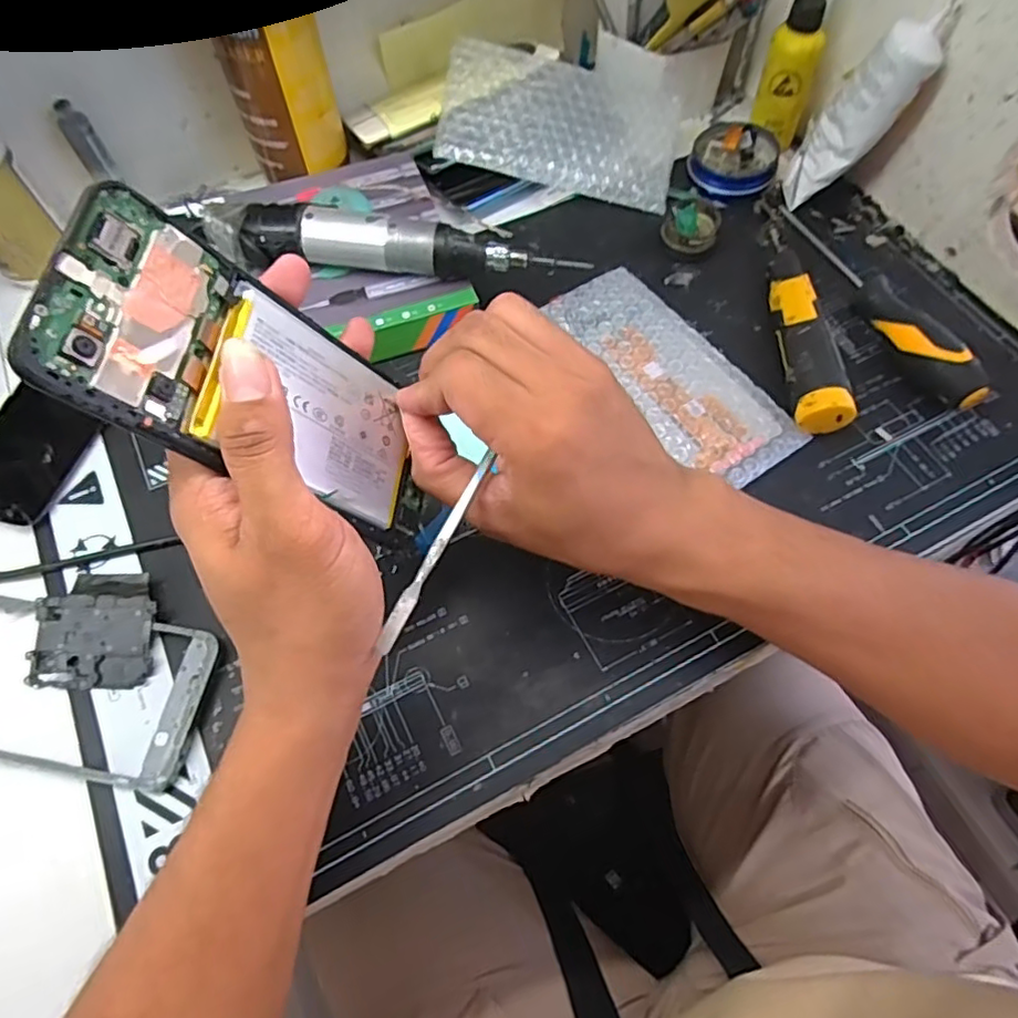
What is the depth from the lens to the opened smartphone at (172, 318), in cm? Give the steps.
Opposite edges: (27, 303), (436, 508)
Real span across the view ≈ 17.4 cm
Span in the image = √((436 - 27)² + (508 - 303)²) = 457 px
Focal length ≈ 640 px
Depth = focal length × real span / span in the image = 640 × 17.4 / 457 = 24.4 cm
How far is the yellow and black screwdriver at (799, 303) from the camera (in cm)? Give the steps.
Opposite edges: (764, 200), (833, 433)
Real span across the view ≈ 15.6 cm
Span in the image = √((833 - 764)² + (433 - 200)²) = 243 px
Depth = focal length × real span / span in the image = 640 × 15.6 / 243 = 41.1 cm
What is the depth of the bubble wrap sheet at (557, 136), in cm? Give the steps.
Opposite edges: (444, 100), (676, 157)
Real span across the view ≈ 17.2 cm
Span in the image = √((676 - 444)² + (157 - 100)²) = 239 px
Depth = focal length × real span / span in the image = 640 × 17.2 / 239 = 46.1 cm
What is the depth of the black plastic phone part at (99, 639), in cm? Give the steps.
Opposite edges: (36, 632), (153, 631)
Real span across the view ≈ 6.0 cm
Span in the image = √((153 - 36)² + (632 - 631)²) = 117 px
Depth = focal length × real span / span in the image = 640 × 6.0 / 117 = 32.8 cm
